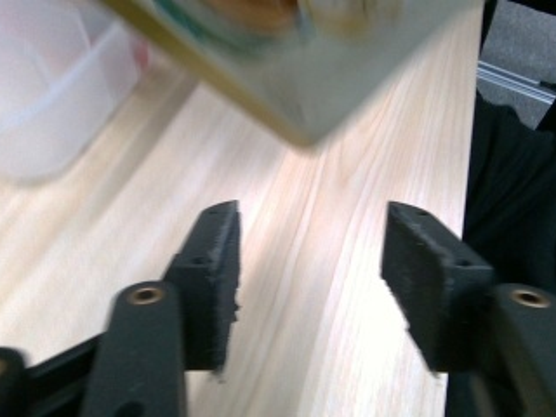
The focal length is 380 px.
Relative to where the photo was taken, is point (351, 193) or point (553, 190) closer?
point (351, 193)

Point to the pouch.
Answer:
[294, 59]

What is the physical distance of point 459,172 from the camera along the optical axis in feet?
0.73

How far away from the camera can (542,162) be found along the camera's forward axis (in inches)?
12.52

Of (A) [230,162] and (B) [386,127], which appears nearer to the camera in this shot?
(A) [230,162]

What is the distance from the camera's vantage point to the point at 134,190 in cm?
19.2

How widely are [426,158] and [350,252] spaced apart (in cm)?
8.4

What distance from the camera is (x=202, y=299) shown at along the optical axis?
0.07 metres

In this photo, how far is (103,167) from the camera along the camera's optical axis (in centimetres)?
19.6

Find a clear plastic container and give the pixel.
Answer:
(7, 96)

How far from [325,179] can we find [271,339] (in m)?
0.09

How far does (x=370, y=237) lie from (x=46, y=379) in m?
0.16

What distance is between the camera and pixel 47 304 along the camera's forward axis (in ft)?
0.53

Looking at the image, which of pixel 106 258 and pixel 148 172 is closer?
pixel 106 258

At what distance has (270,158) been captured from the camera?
0.690 ft

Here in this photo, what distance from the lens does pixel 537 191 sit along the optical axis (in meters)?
0.30

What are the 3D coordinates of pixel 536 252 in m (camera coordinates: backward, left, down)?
(-0.256, -0.177, 0.031)

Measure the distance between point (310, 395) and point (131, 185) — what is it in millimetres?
131

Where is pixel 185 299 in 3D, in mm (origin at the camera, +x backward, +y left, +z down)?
(-73, 18, 18)
